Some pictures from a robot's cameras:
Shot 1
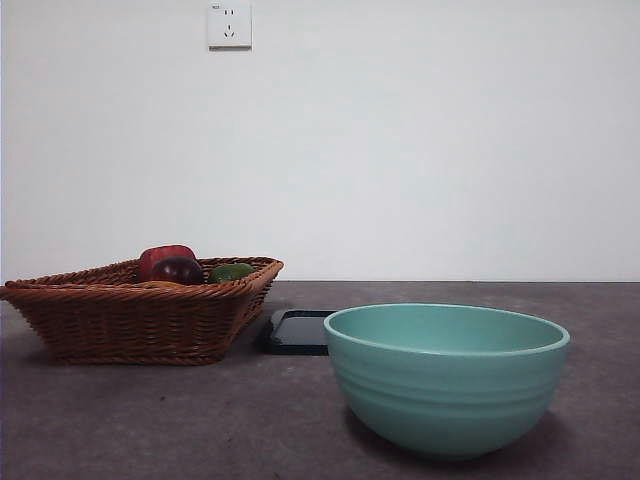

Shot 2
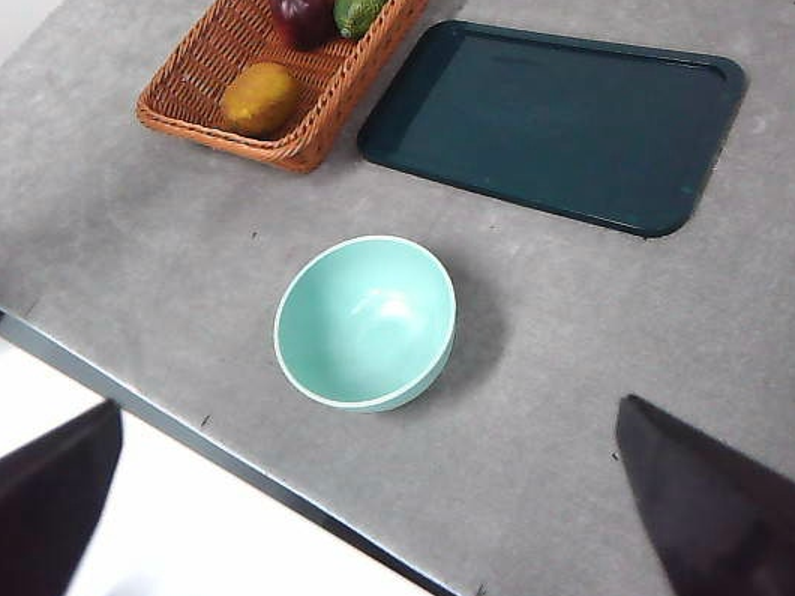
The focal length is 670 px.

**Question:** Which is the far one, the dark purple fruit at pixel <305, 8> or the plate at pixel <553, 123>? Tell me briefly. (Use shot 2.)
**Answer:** The dark purple fruit.

